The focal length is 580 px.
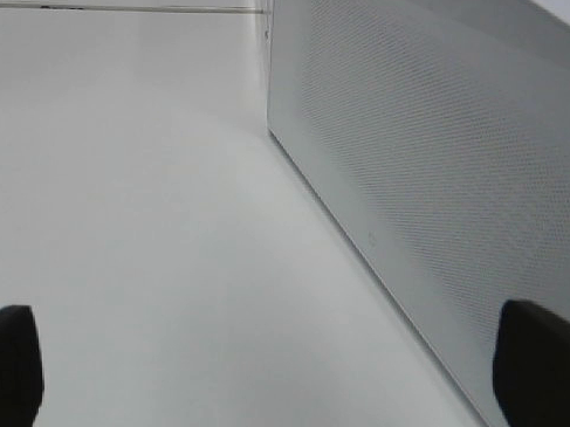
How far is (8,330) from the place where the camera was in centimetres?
10.6

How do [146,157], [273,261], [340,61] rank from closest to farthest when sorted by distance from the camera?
[340,61] → [273,261] → [146,157]

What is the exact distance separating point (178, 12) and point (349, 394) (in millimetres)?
495

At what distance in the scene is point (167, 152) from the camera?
20.47 inches

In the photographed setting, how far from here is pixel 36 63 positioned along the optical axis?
23.75 inches

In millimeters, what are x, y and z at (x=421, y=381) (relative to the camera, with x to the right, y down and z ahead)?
(89, 109, 383)

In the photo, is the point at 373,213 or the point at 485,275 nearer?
the point at 485,275

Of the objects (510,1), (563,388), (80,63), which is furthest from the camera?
(80,63)

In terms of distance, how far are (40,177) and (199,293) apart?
7.39 inches

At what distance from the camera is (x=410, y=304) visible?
40.8 cm

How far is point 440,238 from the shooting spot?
0.34 meters

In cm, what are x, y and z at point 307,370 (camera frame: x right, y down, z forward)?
(1.5, 10.3, 38.5)

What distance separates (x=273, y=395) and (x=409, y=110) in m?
0.20

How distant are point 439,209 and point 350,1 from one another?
13.6 cm

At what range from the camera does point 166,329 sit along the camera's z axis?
1.320 ft

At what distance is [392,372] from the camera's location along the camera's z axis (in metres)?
0.39

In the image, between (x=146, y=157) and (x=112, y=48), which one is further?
(x=112, y=48)

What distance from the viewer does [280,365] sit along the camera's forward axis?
1.271 ft

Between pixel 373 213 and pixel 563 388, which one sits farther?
pixel 373 213

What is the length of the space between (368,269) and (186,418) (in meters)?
0.17

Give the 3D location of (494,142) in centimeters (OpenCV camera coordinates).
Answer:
(9.9, -3.4, 27.5)

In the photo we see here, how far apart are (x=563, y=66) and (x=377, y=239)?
0.693ft

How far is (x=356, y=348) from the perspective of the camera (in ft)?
1.30
